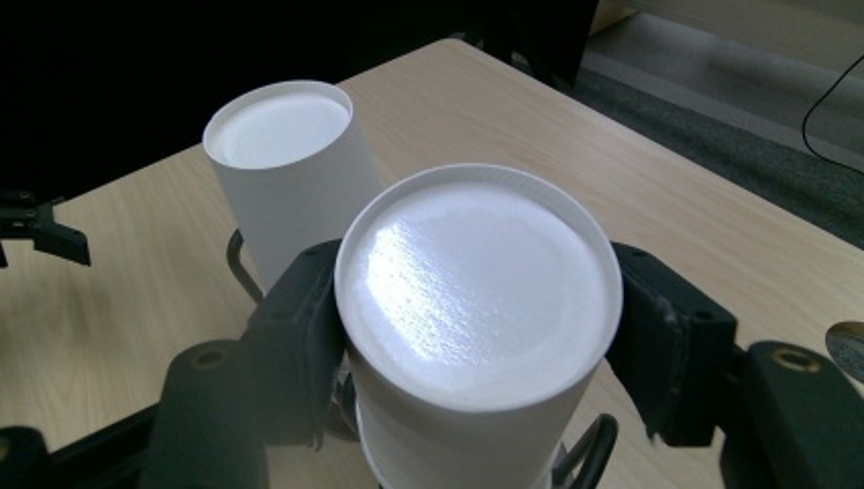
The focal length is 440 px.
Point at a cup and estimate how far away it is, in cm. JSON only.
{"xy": [286, 147], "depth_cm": 15.1}
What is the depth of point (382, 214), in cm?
9.1
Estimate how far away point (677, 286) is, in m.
0.079
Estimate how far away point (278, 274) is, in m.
0.177
